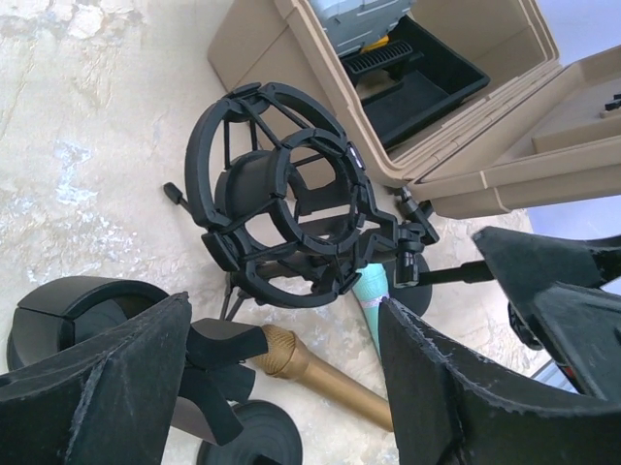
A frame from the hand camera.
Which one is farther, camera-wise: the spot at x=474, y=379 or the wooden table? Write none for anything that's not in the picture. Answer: none
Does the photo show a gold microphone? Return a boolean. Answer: True
